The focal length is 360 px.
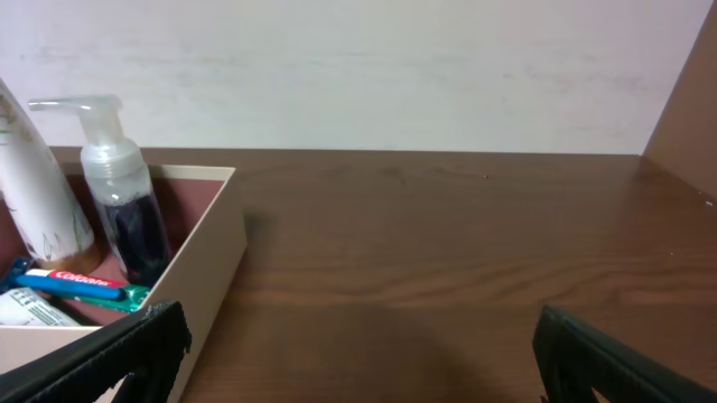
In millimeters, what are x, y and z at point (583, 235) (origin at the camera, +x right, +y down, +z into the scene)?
(266, 42, 421)

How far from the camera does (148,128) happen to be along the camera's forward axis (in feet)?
1.920

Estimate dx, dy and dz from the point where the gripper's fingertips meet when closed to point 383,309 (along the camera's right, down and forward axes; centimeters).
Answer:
(2.5, 6.1, 22.2)

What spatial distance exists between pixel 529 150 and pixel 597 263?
29.5 centimetres

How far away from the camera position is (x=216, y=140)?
0.600 meters

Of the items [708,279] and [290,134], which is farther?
[290,134]

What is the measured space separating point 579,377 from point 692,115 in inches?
26.87

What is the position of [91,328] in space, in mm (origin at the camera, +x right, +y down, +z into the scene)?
(-130, 64, 178)

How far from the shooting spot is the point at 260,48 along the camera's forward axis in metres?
0.528

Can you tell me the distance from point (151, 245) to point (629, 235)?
51.1 centimetres

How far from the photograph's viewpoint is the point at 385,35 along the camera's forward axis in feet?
1.721

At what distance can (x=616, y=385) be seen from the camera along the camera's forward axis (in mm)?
66

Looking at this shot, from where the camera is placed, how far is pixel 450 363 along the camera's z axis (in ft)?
0.894

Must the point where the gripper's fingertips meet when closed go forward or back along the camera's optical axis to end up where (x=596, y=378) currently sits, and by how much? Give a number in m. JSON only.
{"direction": "back", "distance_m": 0.024}

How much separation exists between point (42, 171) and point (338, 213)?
0.281 meters

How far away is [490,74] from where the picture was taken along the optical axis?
55.8 cm

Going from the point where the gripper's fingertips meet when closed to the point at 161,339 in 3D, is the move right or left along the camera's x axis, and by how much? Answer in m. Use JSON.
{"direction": "left", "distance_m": 0.046}

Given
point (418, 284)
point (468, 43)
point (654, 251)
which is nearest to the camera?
point (418, 284)

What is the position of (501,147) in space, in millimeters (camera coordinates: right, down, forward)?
(250, -91, 622)

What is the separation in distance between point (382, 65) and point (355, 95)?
61 millimetres

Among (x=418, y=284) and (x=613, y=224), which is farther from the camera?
(x=613, y=224)

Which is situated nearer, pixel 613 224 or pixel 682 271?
pixel 682 271

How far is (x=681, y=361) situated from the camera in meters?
0.280

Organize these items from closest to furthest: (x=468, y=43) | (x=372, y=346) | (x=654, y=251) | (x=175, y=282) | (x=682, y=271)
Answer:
1. (x=175, y=282)
2. (x=372, y=346)
3. (x=682, y=271)
4. (x=654, y=251)
5. (x=468, y=43)

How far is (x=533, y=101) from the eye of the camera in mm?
582

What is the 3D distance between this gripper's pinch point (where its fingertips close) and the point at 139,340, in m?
0.050
